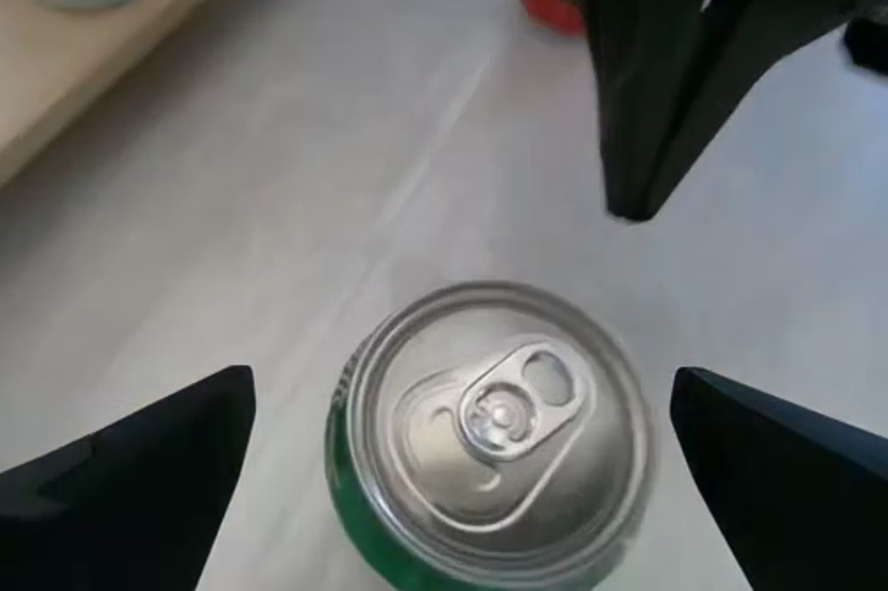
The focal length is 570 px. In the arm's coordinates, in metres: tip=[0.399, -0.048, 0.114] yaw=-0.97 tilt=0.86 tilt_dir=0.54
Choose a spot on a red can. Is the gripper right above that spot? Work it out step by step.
Red can: pixel (560, 22)
Where the gripper would land: (396, 501)
Offset right in the image ≈ 0.088 m
Offset up in the image ≈ 0.247 m
Image right, in the arm's axes = (cos(yaw), sin(yaw)) = (cos(-0.97), sin(-0.97)) = (0.565, -0.825)
Image up, in the arm's axes = (-sin(yaw), cos(yaw)) = (0.825, 0.565)
Move = offset right * image right + offset up * image up = 0.088 * (0.565, -0.825) + 0.247 * (0.825, 0.565) = (0.253, 0.067) m
New position = tip + move = (0.399, -0.048) + (0.253, 0.067) = (0.652, 0.019) m
Length of the move = sqrt(0.253^2 + 0.067^2) = 0.262 m
Lined up (within 0.02 m)? 0.262 >= 0.02, so no
